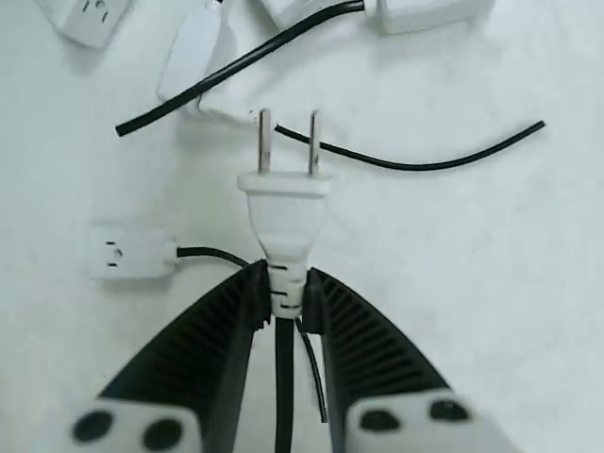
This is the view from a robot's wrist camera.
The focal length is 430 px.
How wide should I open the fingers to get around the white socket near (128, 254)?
The real width of the white socket near (128, 254) is roughly 1.3 inches.
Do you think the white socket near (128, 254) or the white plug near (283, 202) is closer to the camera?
Weighing the white socket near (128, 254) against the white plug near (283, 202) for camera distance, the nearer is the white plug.
